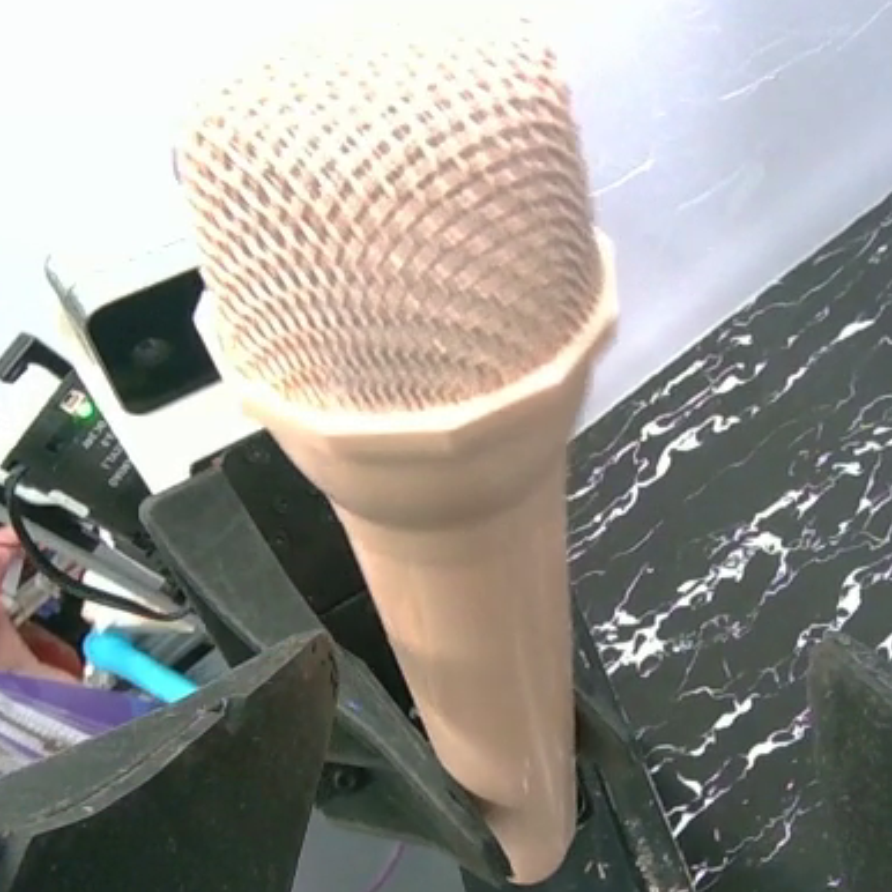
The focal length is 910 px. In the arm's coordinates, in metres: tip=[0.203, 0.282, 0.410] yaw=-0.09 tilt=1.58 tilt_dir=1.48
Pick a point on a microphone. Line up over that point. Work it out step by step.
Microphone: at (407, 262)
Going straight down, the gripper lands at: (567, 651)
Gap right in the picture ≈ 0.031 m (measured parallel to the ground, though from here the point appears left of the landing spot)
Gap up in the picture ≈ -0.009 m (measured parallel to the ground, though from here the point appears above the landing spot)
Picture right, in the arm's axes = (cos(yaw), sin(yaw)) = (cos(-0.09), sin(-0.09)) = (0.996, -0.090)
Picture up, in the arm's axes = (-sin(yaw), cos(yaw)) = (0.090, 0.996)
Move = gap right × picture right + gap up × picture up = 0.031 × (0.996, -0.090) + (-0.009) × (0.090, 0.996) = (0.030, -0.012) m
Target = tip + move = (0.203, 0.282) + (0.030, -0.012) = (0.233, 0.270) m
Distance to move = √(0.030² + (-0.012)²) = 0.032 m
Lined up before the move (within 0.02 m)? 0.032 ≥ 0.02, so no
